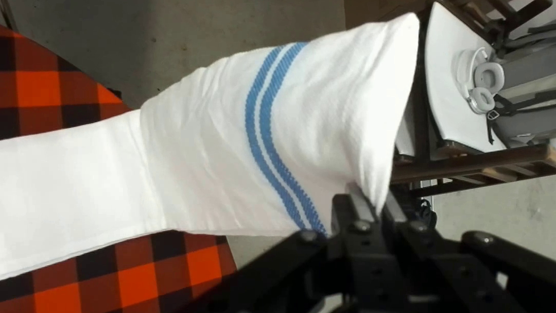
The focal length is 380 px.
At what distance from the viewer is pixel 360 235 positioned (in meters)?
0.123

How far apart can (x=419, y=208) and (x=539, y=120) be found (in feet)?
1.830

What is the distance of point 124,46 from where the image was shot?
4.098 feet

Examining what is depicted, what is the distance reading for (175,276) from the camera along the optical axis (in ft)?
1.520

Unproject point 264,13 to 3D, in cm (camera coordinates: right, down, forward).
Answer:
(-5.2, -58.7, 158.0)

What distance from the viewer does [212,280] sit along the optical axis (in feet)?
1.580

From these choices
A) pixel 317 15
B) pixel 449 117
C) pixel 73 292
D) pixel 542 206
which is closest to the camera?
pixel 73 292

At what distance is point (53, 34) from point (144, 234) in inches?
38.37

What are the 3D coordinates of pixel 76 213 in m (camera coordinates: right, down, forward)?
(-0.221, 0.063, 0.425)

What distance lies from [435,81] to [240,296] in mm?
1093

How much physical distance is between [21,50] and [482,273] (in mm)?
508

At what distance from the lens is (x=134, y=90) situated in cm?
122.7

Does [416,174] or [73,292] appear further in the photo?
[416,174]

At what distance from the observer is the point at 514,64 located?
114.3 centimetres

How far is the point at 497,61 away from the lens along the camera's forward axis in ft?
3.919

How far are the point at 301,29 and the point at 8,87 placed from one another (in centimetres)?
138.4

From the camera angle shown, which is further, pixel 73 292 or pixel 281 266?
pixel 73 292

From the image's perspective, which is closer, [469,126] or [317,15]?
[469,126]

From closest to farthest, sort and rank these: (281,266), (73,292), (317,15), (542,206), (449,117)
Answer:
(281,266), (73,292), (449,117), (317,15), (542,206)

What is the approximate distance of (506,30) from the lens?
3.834ft

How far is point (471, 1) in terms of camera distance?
1.150 meters

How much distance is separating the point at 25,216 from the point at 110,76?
2.920 ft

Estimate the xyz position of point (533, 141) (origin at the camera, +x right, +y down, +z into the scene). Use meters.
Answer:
(0.817, -0.048, 1.175)
